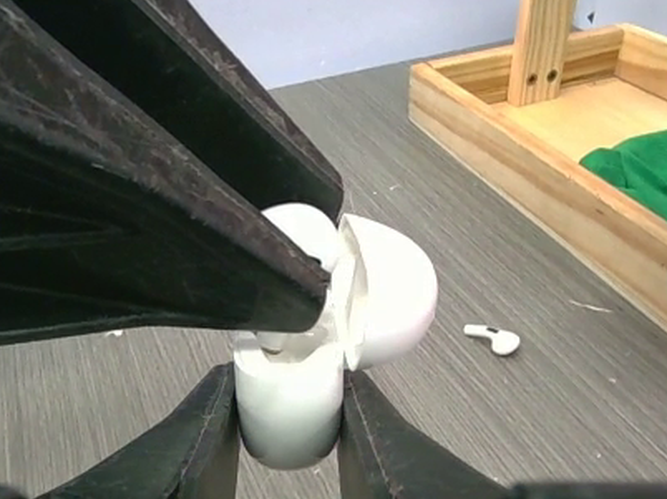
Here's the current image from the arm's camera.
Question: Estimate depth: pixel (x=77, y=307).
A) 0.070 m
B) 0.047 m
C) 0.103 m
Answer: C)

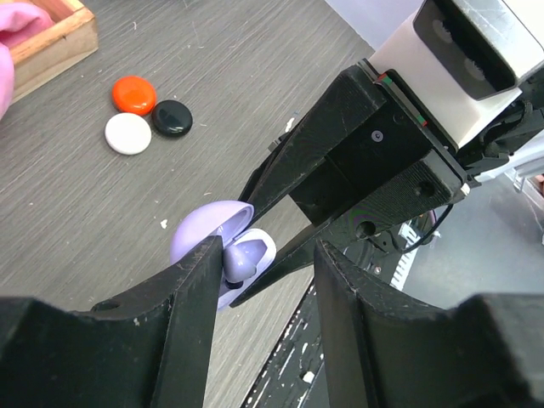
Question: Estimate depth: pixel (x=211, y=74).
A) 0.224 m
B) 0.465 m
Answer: B)

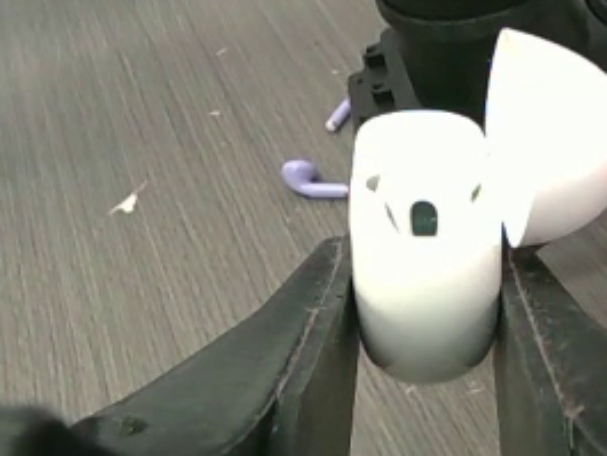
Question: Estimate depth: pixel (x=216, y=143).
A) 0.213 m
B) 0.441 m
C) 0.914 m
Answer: B)

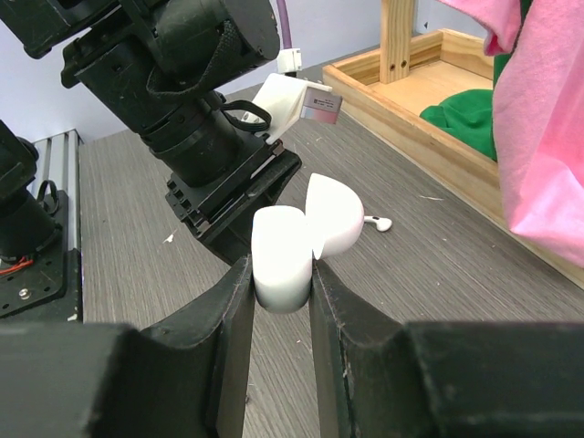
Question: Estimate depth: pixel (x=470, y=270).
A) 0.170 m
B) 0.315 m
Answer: B)

